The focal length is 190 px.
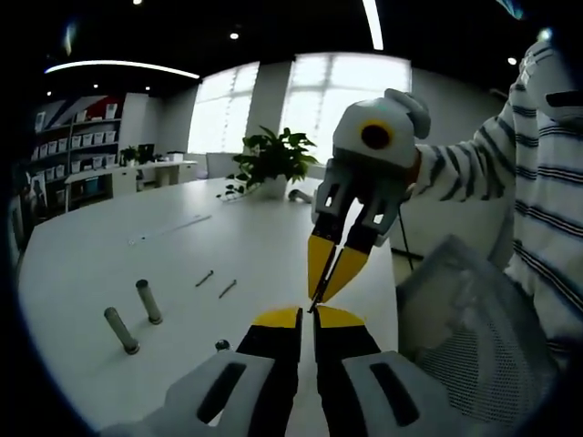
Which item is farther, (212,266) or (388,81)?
(388,81)

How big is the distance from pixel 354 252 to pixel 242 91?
3.773 meters

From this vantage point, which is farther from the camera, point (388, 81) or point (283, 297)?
point (388, 81)

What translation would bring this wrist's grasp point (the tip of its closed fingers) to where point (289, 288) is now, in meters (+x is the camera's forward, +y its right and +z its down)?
(0.213, -0.031, 0.056)

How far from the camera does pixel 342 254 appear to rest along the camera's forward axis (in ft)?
0.472

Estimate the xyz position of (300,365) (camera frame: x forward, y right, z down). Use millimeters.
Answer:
(185, -5, 170)

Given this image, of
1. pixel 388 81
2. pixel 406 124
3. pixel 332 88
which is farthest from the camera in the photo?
pixel 332 88

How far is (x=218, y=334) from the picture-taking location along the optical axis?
8.02 inches

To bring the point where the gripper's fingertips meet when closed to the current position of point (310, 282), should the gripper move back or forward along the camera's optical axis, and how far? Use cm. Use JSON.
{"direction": "forward", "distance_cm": 2.4}

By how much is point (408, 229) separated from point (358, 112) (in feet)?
8.259

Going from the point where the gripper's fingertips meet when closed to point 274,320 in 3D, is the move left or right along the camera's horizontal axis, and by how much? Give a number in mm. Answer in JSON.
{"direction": "left", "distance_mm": 19}

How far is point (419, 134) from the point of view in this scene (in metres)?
0.140

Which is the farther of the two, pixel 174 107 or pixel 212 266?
pixel 174 107

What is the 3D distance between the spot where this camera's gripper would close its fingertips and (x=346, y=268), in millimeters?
45

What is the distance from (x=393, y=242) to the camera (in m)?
2.357

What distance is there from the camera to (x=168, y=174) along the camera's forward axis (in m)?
2.800

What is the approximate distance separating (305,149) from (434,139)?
202.7 cm

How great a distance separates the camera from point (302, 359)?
0.194 m

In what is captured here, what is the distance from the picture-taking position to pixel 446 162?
0.218 metres

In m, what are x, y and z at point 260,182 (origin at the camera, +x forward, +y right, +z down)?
(0.814, -0.189, -0.177)

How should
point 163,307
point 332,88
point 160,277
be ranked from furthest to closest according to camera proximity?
point 332,88
point 160,277
point 163,307

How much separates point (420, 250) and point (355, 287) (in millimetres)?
2406

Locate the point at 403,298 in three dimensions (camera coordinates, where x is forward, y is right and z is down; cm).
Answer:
(34.2, 20.4, 15.5)

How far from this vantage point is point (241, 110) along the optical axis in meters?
2.892

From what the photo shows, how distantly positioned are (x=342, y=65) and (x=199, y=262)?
9.904ft

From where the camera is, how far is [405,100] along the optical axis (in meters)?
0.130

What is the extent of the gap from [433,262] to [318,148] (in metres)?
2.489
